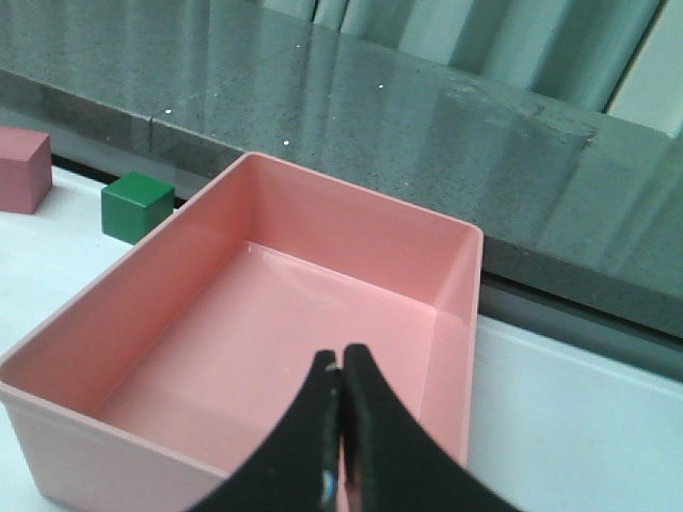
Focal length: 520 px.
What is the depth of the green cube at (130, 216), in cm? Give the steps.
Real span ≈ 6.8 cm
Opposite edges: (123, 240), (145, 174)
Apparent span = √((145 - 123)² + (240 - 174)²) = 70 px
Distance = focal length × real span / apparent span = 520 × 6.8 / 70 = 50.5 cm
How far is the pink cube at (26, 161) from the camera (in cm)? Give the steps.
Real span ≈ 8.2 cm
Opposite edges: (26, 130), (26, 212)
Apparent span = 212 - 130 = 82 px
Distance = focal length × real span / apparent span = 520 × 8.2 / 82 = 52.0 cm
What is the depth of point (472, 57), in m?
0.986
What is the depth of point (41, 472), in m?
0.285
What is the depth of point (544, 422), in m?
0.439
